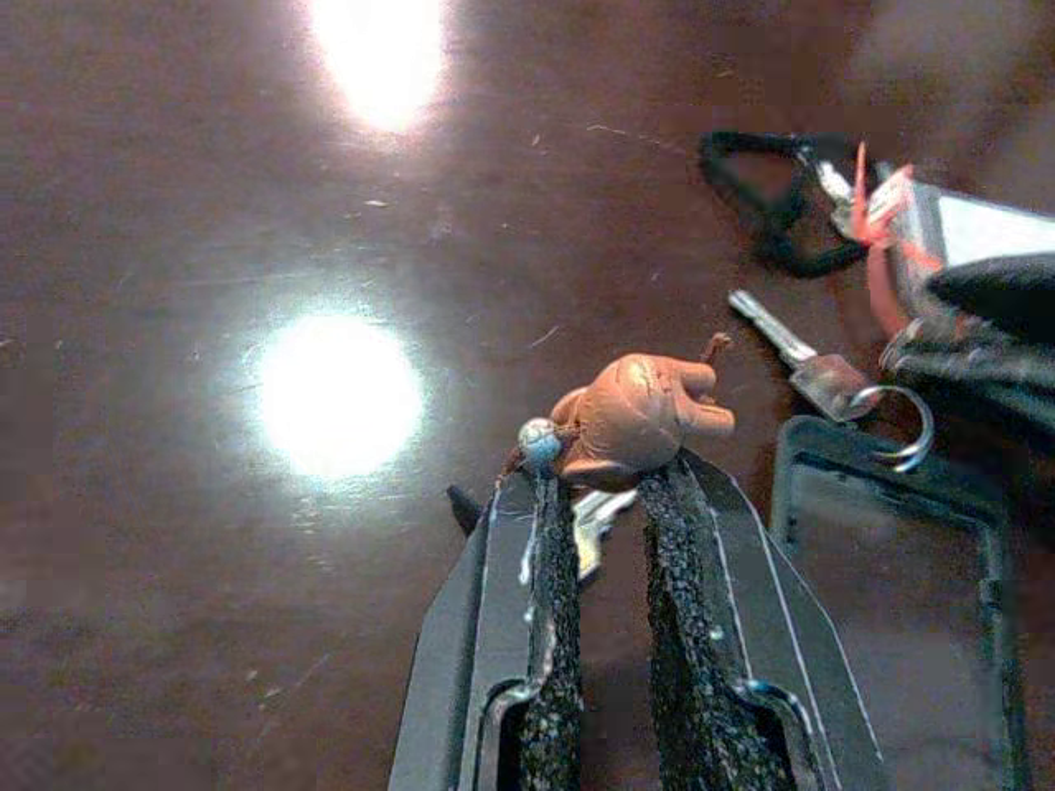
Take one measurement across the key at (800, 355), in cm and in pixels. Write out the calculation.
Real span ≈ 4.8 cm
Opposite edges: (731, 291), (864, 414)
Span in pixels = √((864 - 731)² + (414 - 291)²) = 181 px
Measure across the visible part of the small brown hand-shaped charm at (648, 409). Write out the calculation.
Real span ≈ 2.5 cm
Opposite edges: (559, 458), (714, 374)
Span in pixels = √((714 - 559)² + (458 - 374)²) = 176 px
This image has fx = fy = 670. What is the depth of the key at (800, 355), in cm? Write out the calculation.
Distance from the camera = focal length · real span / span in pixels = 670 · 4.8 / 181 = 17.8 cm
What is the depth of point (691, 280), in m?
0.189
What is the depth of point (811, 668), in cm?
6.5
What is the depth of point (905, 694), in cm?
13.9
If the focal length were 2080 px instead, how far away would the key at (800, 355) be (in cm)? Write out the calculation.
Distance from the camera = focal length · real span / span in pixels = 2080 · 4.8 / 181 = 55.2 cm
